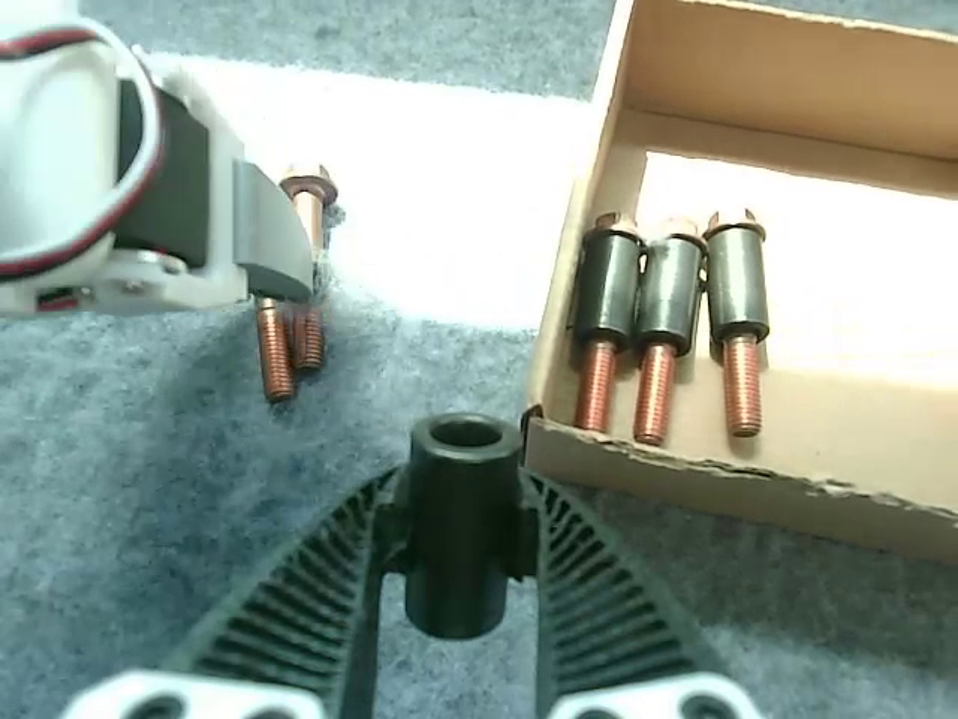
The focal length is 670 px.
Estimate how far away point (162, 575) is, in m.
0.186
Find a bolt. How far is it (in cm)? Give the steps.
Location: (734, 235)
Edges: (734, 212), (743, 436)
Apparent size = sqrt((743 - 734)^2 + (436 - 212)^2) = 224 px
True size: about 7.2 cm
Depth = focal length * true size / apparent size = 670 * 7.2 / 224 = 21.5 cm
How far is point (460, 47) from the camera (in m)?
0.277
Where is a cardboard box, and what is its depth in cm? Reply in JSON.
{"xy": [810, 120], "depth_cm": 24.6}
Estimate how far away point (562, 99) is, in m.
0.264
